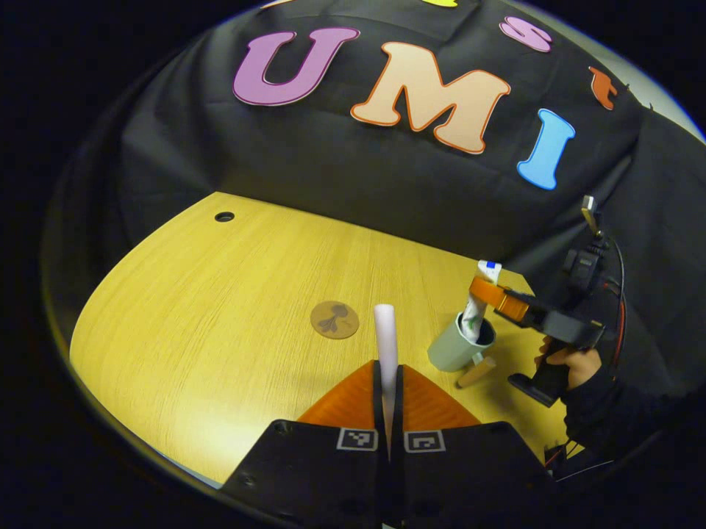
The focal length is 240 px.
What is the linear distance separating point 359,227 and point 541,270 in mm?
673

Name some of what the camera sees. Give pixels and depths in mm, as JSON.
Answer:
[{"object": "pale toothbrush handle", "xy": [386, 339], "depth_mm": 130}, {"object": "pale green cup", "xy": [452, 351], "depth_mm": 297}, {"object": "wooden handle", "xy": [476, 372], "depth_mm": 254}, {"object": "round brown coaster", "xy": [334, 320], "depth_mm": 376}, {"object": "white toothpaste tube", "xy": [476, 312], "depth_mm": 296}, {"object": "wooden table", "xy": [215, 294], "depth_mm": 367}]

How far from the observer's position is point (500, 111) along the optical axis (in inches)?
15.02

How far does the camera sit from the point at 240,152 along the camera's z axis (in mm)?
539

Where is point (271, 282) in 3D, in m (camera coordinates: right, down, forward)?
(-0.154, 0.037, 0.424)

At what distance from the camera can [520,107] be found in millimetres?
356

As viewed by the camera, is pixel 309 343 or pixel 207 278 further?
pixel 207 278

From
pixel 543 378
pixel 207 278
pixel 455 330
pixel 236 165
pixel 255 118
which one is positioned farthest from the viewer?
pixel 236 165

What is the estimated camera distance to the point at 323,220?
65.6 centimetres

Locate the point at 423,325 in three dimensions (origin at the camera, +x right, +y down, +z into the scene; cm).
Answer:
(13.0, 13.1, 41.6)

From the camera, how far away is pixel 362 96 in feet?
1.366

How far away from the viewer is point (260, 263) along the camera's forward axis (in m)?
0.463

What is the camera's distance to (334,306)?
403 millimetres

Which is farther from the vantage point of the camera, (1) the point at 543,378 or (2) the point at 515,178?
(2) the point at 515,178

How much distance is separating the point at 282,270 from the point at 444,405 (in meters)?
0.423

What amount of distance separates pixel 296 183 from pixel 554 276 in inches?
37.23

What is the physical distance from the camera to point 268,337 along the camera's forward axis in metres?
0.322

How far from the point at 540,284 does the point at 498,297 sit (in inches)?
26.36
